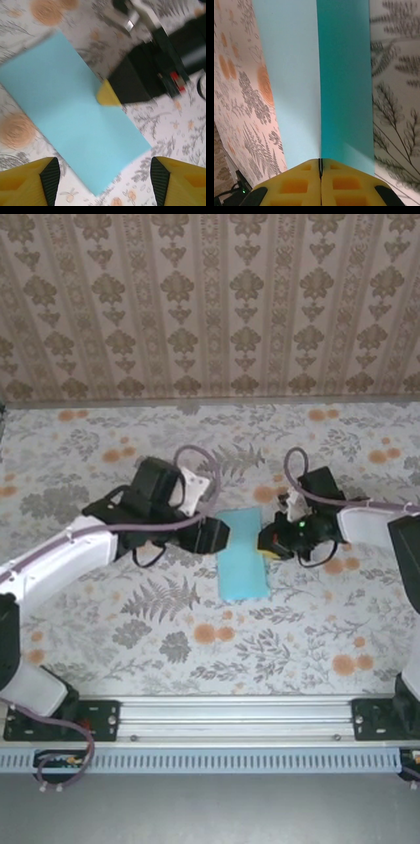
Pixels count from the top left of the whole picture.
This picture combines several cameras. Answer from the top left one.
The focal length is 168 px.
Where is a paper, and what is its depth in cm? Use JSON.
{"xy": [70, 111], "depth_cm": 22.4}
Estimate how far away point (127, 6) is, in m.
0.178
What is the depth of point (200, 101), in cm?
33.8
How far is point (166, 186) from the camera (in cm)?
7.2
